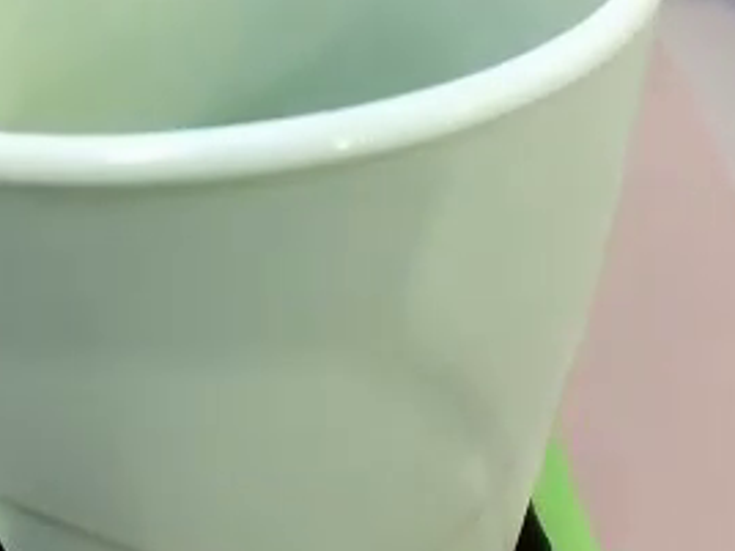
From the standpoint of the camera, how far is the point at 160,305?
6.0cm

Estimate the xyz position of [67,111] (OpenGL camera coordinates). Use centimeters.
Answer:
(-3.6, 2.0, -11.4)

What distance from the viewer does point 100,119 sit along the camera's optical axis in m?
0.118

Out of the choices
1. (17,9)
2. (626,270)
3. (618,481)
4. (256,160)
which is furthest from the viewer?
(626,270)

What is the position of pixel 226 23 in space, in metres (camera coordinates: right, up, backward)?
(-0.017, 0.031, -0.118)

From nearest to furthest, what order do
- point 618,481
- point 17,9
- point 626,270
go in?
point 17,9
point 618,481
point 626,270

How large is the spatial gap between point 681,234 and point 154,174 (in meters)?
0.303

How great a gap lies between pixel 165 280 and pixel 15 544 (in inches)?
1.87

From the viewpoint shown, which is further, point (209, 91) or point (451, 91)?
point (209, 91)

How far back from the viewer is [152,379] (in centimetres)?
6.5

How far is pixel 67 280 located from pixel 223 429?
0.017m

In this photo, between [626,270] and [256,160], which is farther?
[626,270]

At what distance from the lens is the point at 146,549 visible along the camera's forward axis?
0.081m

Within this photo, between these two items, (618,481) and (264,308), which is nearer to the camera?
(264,308)

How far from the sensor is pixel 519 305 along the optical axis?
7.3cm

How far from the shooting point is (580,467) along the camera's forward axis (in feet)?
0.845

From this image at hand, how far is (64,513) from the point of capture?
8.0cm

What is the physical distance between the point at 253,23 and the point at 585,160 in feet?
0.203

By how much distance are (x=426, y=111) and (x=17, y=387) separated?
0.035 m

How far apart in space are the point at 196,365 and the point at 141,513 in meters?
0.020

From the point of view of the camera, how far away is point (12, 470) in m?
0.078

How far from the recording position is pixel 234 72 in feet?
0.398

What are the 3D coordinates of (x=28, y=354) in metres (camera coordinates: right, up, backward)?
(-0.023, -0.006, -0.064)
